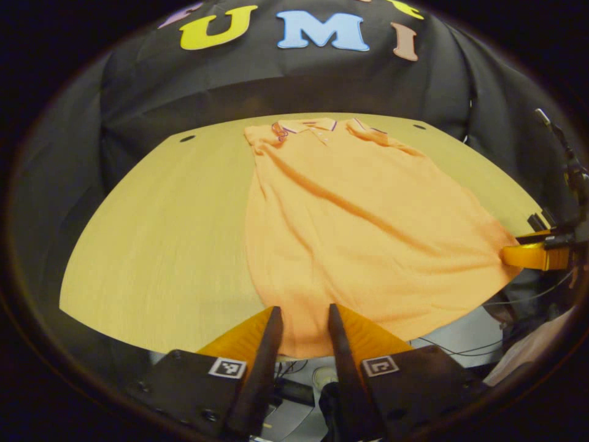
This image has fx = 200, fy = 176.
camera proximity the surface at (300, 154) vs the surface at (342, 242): the surface at (342, 242)
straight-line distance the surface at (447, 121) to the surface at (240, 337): 116.6 cm
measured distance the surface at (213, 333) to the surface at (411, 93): 105.2 cm
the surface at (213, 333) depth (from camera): 13.4 cm
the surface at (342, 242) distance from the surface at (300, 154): 23.5 cm
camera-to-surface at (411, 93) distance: 56.9 cm
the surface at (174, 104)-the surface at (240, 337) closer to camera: the surface at (240, 337)
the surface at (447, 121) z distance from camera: 63.7 cm
